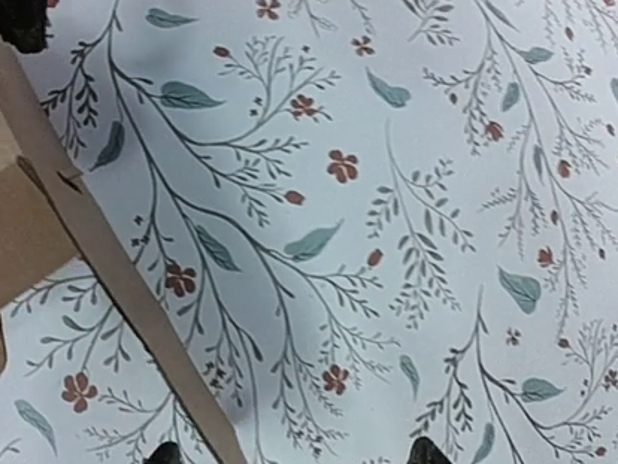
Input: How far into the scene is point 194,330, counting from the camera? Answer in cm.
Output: 23.0
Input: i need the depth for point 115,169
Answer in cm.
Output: 22.9
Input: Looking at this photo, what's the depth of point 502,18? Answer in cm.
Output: 28.2
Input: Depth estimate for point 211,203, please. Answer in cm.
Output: 23.6
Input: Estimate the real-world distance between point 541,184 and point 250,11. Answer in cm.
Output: 19.0
